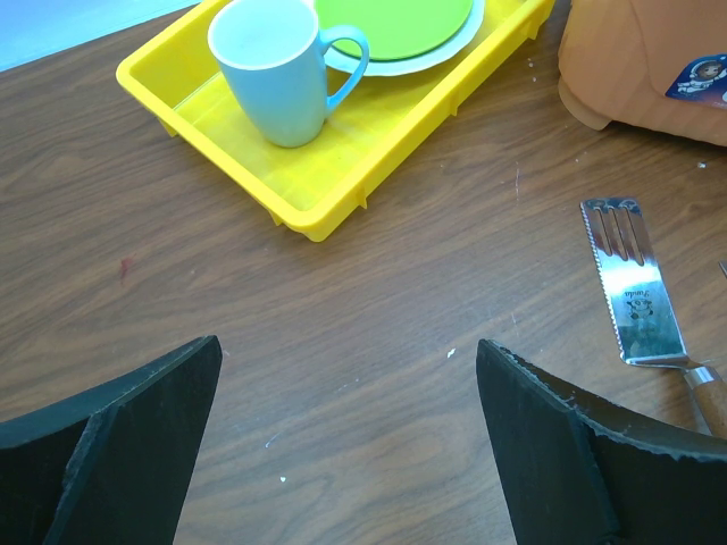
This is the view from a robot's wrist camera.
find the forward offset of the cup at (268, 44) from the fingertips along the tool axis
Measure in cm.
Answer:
The cup at (268, 44) is 28.6 cm ahead.
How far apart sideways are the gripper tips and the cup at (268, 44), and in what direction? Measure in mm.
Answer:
70 mm left or so.
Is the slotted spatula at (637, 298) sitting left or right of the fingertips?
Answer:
It's right for the slotted spatula at (637, 298).
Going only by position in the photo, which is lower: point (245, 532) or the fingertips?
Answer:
In the photo, point (245, 532) appears lower than the fingertips.
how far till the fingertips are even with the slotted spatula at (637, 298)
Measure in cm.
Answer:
Roughly 13.1 cm ahead of the tips.
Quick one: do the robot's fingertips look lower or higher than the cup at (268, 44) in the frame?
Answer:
In the frame, the robot's fingertips appear lower than the cup at (268, 44).
